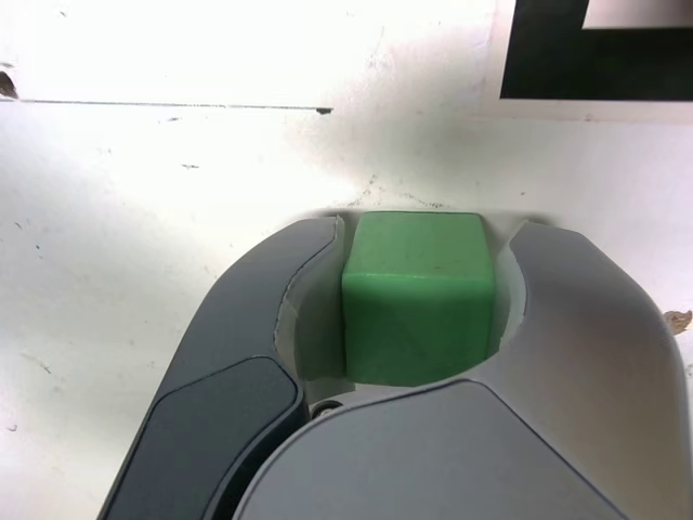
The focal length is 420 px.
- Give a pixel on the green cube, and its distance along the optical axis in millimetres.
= (417,298), 111 mm
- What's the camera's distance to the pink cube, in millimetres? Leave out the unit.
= not in frame
